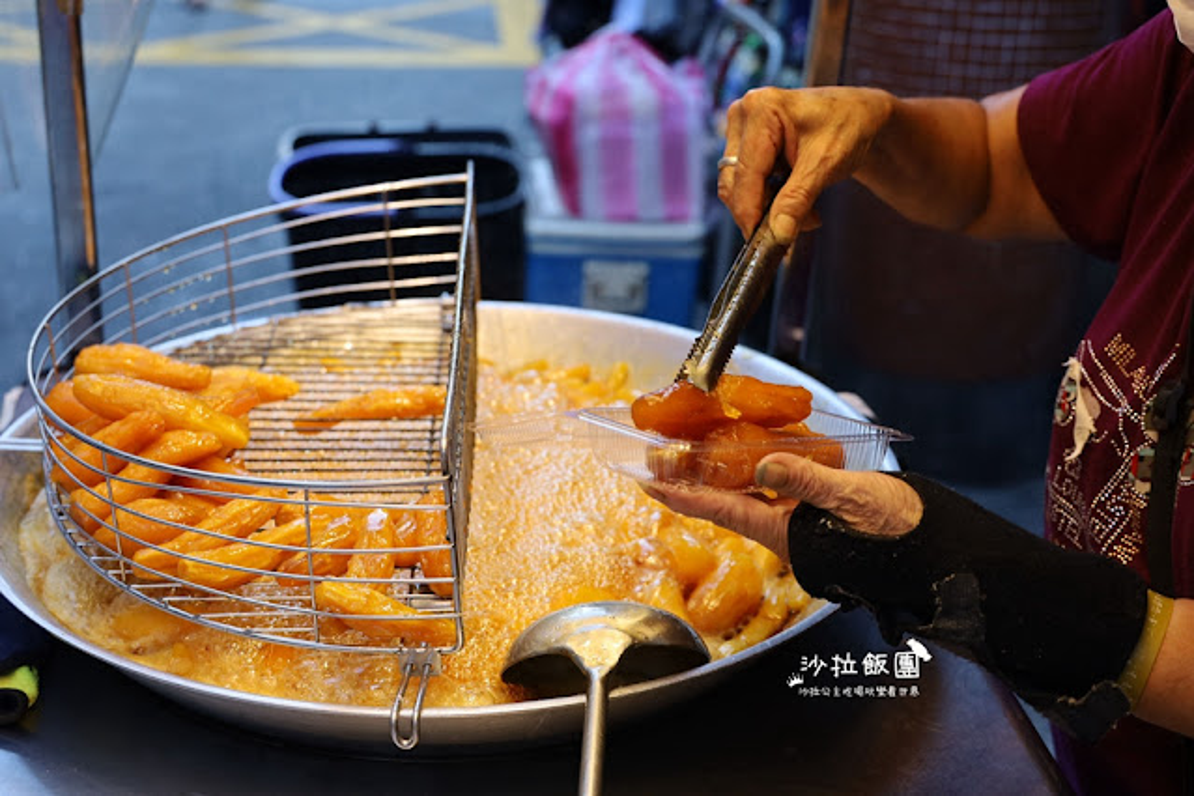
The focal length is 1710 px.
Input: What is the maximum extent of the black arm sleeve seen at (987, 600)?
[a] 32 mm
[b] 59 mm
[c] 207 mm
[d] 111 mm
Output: c
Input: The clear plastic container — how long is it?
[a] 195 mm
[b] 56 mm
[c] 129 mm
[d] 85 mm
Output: a
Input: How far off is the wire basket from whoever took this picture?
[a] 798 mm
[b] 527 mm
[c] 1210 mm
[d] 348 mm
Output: c
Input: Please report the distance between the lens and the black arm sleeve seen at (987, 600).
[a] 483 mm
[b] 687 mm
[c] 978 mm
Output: c
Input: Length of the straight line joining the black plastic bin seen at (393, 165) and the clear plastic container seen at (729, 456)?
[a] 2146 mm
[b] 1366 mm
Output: b
